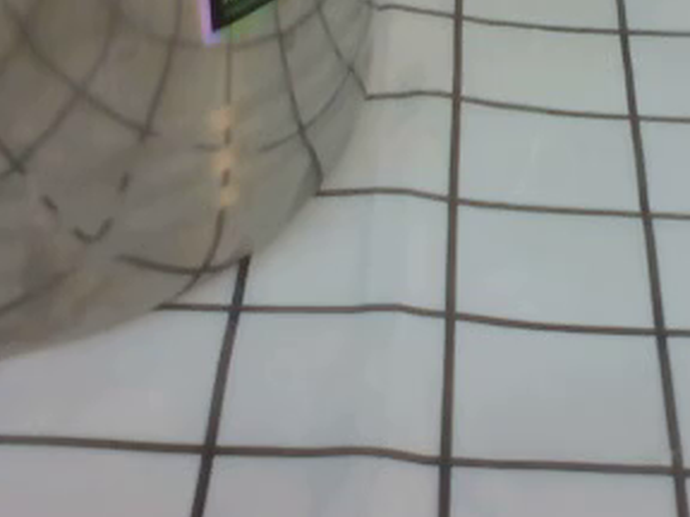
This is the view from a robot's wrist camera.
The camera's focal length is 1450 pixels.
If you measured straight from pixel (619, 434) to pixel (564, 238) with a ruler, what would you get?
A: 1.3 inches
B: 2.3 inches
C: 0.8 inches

B

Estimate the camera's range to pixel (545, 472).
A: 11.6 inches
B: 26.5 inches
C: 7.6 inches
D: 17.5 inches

A

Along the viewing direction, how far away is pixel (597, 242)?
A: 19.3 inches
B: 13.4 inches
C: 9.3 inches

B

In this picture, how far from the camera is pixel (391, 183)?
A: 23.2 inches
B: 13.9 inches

B

